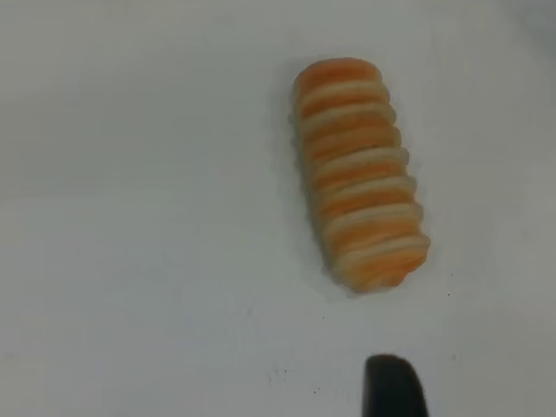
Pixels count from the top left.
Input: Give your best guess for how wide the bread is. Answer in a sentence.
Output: To grasp the bread, the gripper must open about 0.064 m.
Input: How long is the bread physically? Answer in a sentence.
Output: The longest visible dimension of the bread is 0.147 m.
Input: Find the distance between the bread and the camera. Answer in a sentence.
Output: From the lens, the bread is about 0.460 m away.
